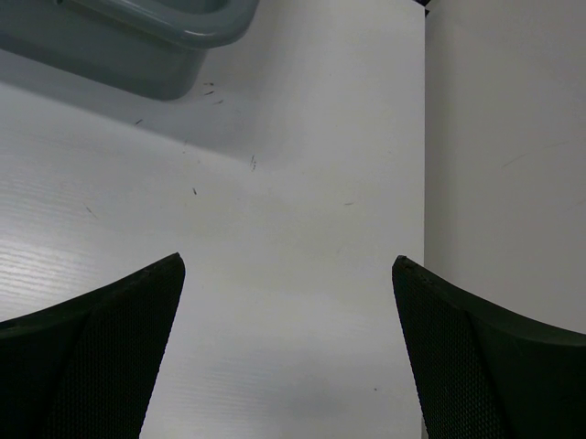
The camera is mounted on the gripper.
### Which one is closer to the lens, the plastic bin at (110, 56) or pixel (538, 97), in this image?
The plastic bin at (110, 56) is nearer the lens.

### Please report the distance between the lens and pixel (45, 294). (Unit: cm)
Somewhere near 27.5 cm.

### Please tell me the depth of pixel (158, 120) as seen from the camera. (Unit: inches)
Around 13.6 in.

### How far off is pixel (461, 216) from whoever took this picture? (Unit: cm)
44.1 cm, roughly.

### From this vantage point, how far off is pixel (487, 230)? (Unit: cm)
Looks like 40.4 cm.

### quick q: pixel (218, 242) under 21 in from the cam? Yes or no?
Yes.

